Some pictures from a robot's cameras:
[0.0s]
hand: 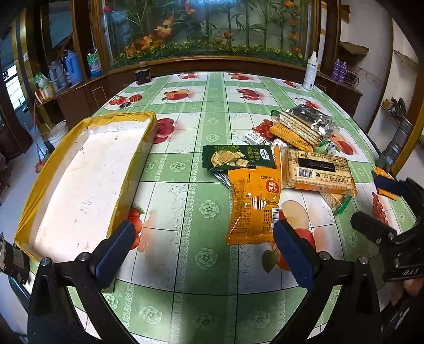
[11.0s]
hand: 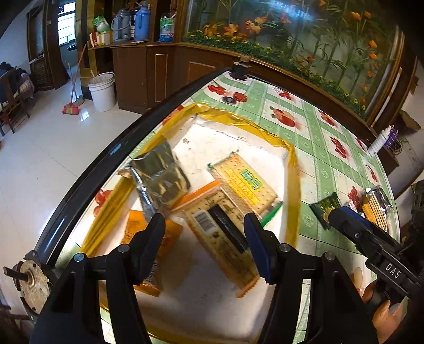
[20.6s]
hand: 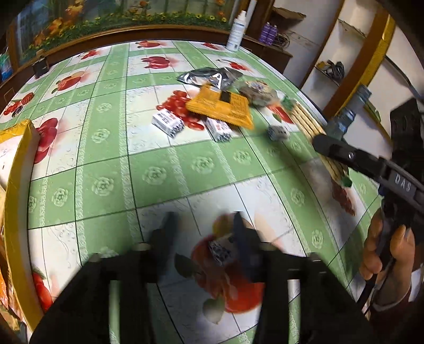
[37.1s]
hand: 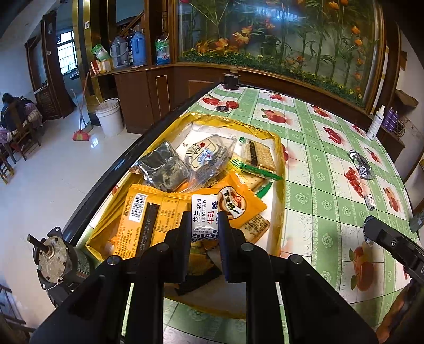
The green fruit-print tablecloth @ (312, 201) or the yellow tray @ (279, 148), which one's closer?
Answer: green fruit-print tablecloth
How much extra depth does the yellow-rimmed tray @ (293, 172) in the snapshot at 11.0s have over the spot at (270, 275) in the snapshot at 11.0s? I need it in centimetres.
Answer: 15.3
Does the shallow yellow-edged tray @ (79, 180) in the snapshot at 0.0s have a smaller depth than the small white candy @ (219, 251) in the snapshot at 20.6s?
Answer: no
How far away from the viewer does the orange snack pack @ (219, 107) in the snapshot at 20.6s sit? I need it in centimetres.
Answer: 17.5
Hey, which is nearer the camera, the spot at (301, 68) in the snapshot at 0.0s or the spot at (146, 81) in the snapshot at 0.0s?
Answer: spot at (146, 81) in the snapshot at 0.0s
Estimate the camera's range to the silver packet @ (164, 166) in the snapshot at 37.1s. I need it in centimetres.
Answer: 21.0
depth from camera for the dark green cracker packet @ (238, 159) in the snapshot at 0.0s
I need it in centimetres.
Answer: 19.3
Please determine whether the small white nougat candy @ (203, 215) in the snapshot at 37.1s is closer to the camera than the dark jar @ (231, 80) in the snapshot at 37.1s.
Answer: yes
